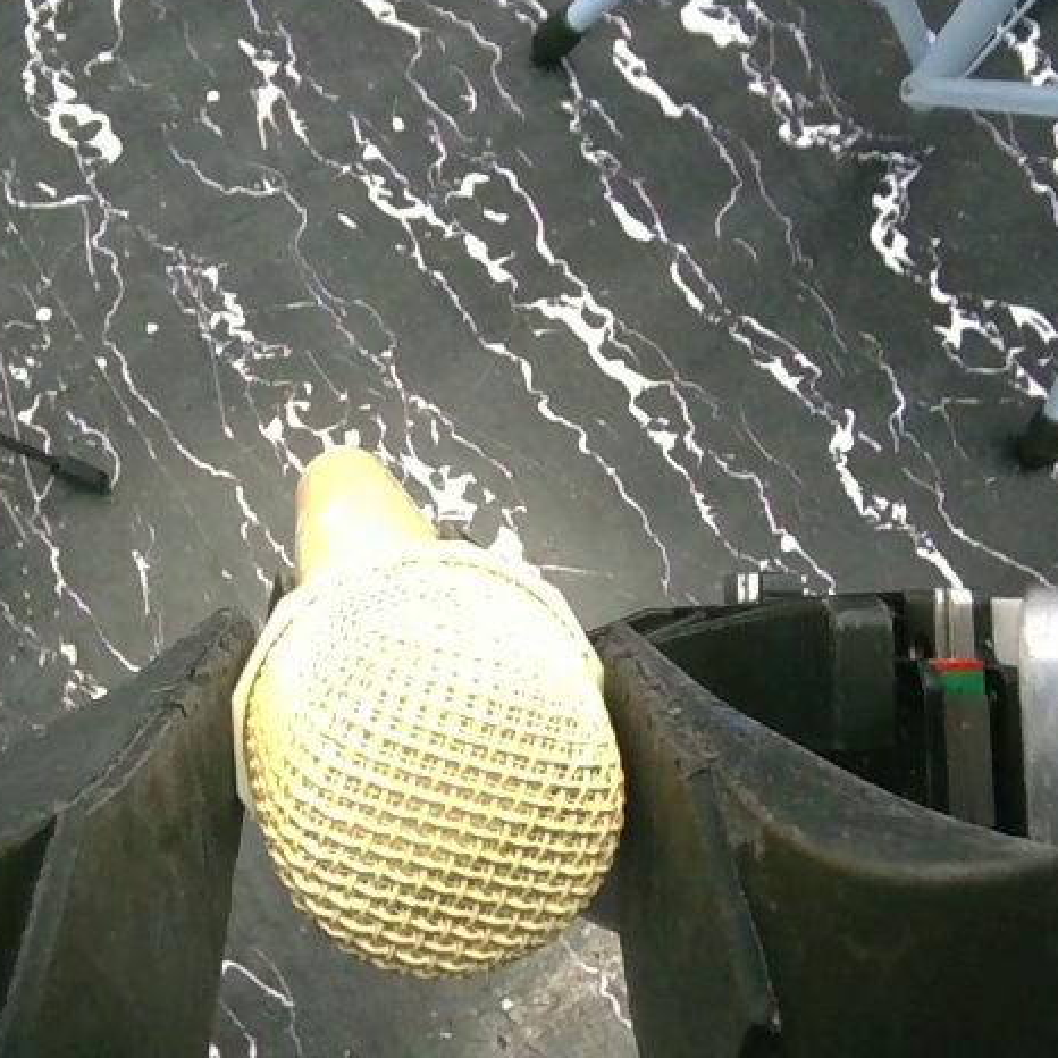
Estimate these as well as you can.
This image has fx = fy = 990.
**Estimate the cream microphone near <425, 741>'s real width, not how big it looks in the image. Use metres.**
0.048 metres.

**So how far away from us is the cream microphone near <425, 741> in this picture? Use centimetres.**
10.9 centimetres.

